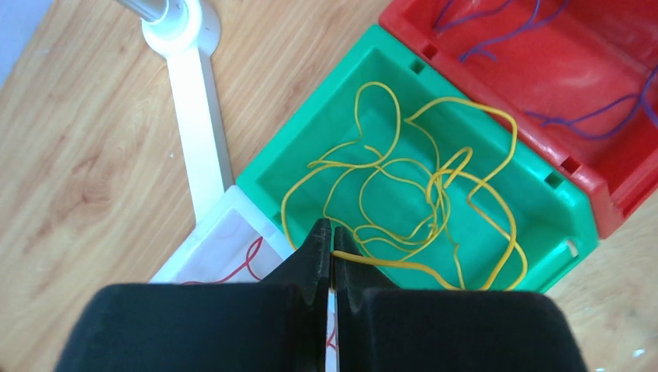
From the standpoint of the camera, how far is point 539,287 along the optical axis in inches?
7.95

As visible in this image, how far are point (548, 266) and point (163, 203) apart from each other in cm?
29.7

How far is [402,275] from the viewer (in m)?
0.249

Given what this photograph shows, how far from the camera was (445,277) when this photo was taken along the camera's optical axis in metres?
0.243

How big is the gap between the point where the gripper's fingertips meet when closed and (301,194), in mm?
91

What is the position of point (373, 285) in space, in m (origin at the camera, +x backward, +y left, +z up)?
(-0.081, -0.009, -0.023)

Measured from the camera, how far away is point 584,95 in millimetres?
227

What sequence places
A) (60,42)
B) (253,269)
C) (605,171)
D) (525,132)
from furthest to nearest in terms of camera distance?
(60,42) → (253,269) → (605,171) → (525,132)

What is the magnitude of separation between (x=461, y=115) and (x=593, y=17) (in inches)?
5.26

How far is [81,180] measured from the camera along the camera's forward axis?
12.37 inches

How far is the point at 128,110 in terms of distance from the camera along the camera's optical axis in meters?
0.305

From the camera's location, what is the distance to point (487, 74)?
23.9 centimetres

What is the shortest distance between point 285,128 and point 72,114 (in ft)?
0.853

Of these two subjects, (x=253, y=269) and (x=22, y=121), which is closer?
(x=253, y=269)

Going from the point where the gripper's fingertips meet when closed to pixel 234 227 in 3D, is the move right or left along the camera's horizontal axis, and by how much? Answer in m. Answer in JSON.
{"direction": "left", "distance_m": 0.060}

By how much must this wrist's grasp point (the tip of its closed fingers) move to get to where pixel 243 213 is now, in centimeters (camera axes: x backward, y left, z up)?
(-4.5, 5.2, 0.5)

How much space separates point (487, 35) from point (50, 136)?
1.313 feet

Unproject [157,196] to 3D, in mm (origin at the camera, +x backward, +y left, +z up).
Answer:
(-297, 158, -6)

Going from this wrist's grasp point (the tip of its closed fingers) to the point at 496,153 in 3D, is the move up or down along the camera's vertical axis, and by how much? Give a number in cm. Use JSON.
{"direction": "up", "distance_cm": 3.7}

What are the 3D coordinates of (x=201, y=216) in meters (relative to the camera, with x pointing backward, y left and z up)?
(-0.265, 0.106, -0.022)

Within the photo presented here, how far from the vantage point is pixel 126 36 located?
1.006 feet

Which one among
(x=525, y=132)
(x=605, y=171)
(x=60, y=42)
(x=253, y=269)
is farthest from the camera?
(x=60, y=42)

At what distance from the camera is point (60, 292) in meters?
0.317

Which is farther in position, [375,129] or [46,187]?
[46,187]

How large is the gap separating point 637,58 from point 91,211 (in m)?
0.451

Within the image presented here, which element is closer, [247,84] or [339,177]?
[339,177]
